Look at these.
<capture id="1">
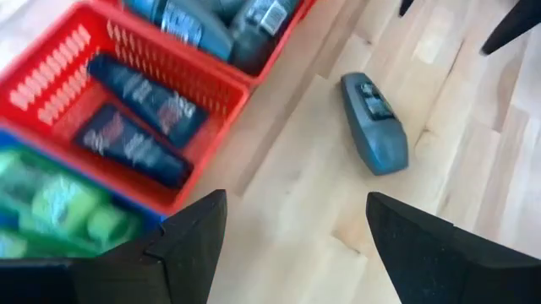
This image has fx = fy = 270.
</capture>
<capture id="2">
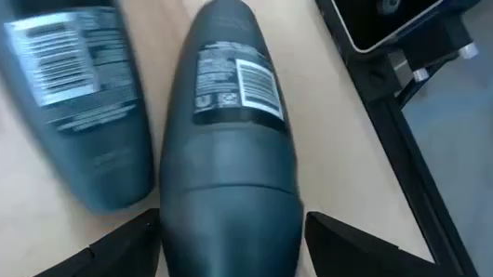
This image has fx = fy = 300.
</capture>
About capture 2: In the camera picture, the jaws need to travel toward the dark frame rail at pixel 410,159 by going up.
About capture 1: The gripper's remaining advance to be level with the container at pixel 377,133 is fourteen centimetres.
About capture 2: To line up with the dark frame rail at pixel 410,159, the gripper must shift right.
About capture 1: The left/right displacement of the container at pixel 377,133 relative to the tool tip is eight centimetres right.
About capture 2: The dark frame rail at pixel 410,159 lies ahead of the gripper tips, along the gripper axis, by four centimetres.
